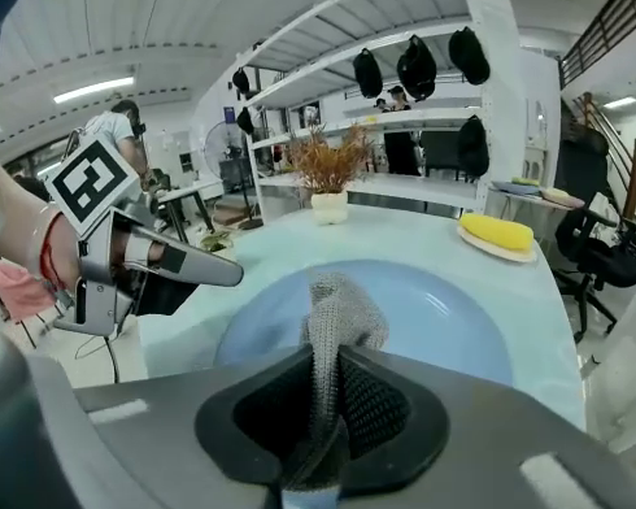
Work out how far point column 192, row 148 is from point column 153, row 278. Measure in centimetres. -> Around 479.7cm.
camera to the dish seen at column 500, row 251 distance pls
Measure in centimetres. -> Around 27.5cm.
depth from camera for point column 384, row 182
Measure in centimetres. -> Around 118.8cm.
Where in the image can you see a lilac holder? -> I can't find the lilac holder in this picture.
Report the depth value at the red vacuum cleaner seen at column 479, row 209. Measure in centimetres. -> I can't see the red vacuum cleaner here.
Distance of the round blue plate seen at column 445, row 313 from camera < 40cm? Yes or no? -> Yes.
